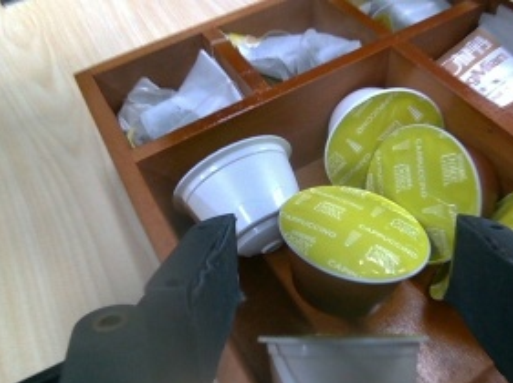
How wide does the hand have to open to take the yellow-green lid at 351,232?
roughly 2.0 inches

